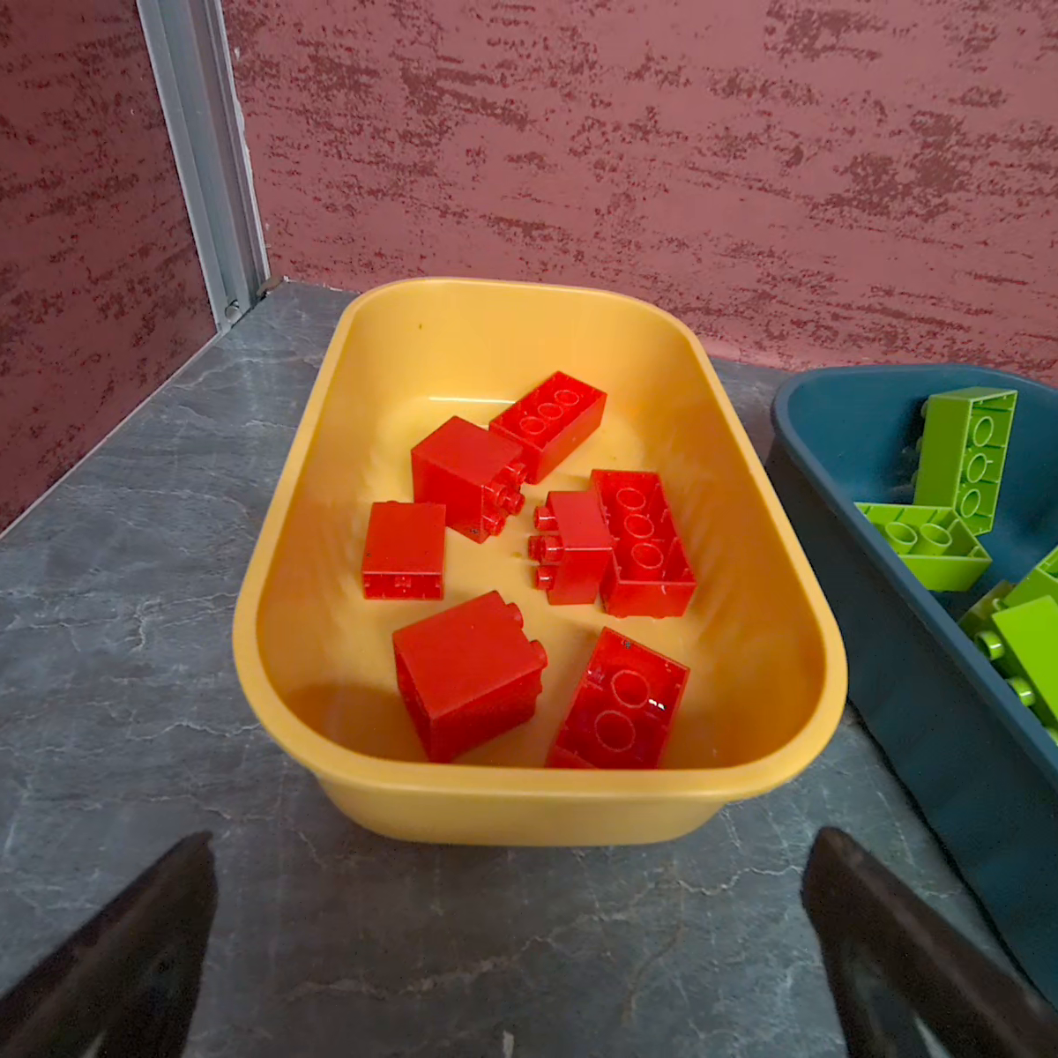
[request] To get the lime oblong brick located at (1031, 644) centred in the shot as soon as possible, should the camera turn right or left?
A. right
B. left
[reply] A.
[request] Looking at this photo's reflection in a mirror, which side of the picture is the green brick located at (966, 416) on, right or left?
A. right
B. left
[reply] B.
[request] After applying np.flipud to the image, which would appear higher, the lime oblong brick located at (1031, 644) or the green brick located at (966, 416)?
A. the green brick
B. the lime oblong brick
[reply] B.
